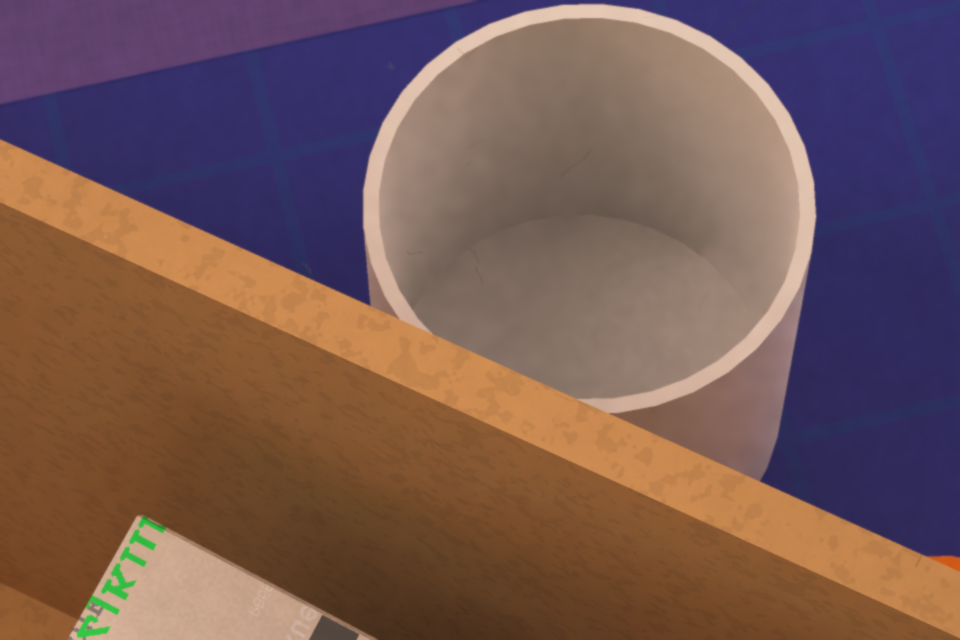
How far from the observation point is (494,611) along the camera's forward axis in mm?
618

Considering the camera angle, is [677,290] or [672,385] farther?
[677,290]

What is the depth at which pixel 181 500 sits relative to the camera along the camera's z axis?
647 mm

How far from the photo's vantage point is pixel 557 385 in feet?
2.54

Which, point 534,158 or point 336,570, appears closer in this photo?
point 336,570

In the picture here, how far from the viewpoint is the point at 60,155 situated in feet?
2.63

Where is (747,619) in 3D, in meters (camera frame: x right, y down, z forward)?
(0.041, 0.046, 0.561)

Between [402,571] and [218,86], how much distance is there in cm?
21.4

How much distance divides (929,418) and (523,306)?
9.0 cm

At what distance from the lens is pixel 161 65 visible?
1571mm

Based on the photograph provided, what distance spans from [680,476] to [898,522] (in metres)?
0.24

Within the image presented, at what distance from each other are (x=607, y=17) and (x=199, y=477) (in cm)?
13.8

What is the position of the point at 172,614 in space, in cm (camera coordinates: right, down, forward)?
(-4.9, 4.7, 58.2)

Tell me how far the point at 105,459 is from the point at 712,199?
0.17 m

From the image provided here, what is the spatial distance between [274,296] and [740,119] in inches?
7.52

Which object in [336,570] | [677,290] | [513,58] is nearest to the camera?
[336,570]

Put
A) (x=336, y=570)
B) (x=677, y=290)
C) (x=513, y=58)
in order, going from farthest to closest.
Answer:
(x=677, y=290) → (x=513, y=58) → (x=336, y=570)

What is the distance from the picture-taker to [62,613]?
0.76m

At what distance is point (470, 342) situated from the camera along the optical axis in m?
0.78

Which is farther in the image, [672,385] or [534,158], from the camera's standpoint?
[534,158]

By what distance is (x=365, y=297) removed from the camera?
2.585ft

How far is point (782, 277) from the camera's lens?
2.404 feet

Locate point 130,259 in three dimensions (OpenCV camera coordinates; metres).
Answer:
(-0.053, -0.009, 0.550)
